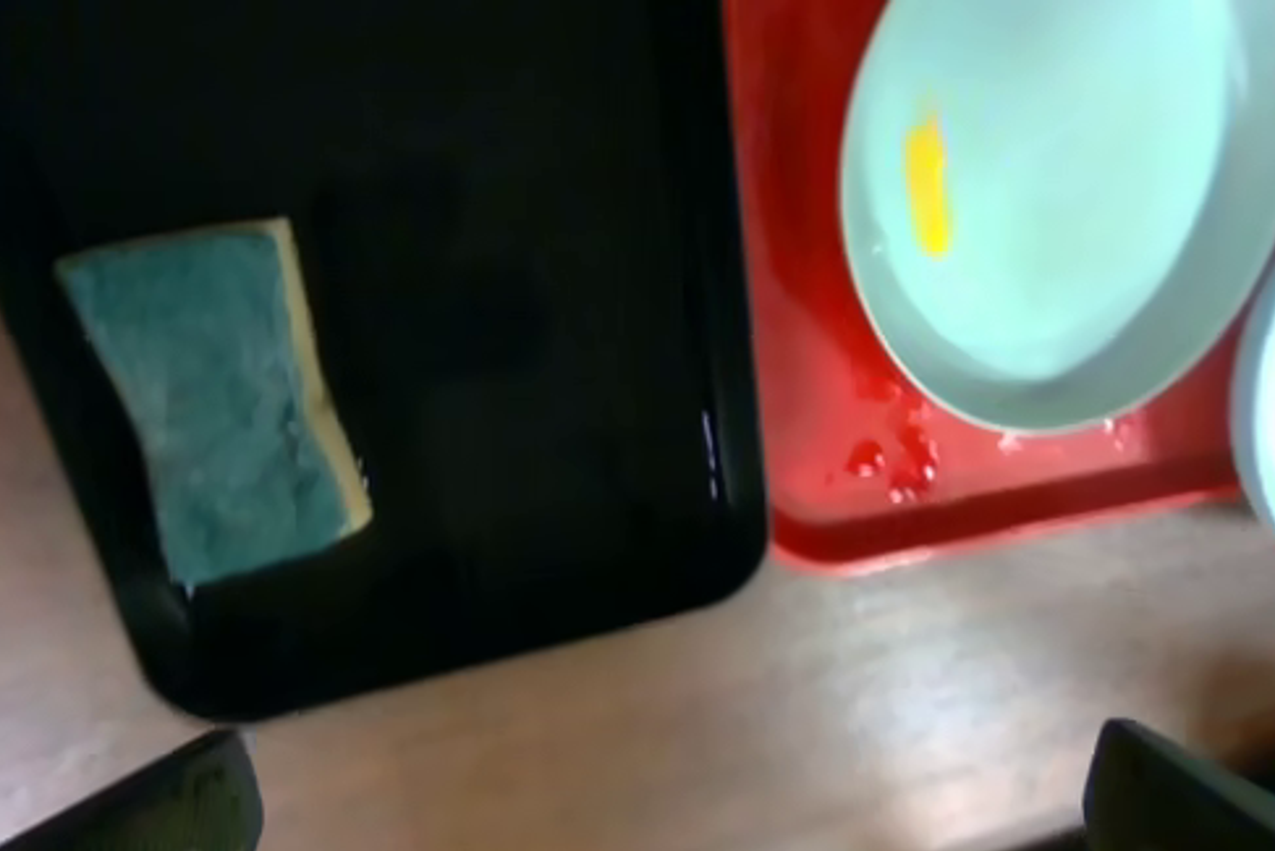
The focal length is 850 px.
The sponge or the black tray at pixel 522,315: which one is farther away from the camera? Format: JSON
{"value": "black tray"}
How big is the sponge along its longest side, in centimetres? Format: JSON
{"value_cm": 8.9}
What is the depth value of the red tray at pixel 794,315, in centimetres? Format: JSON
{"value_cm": 29.8}
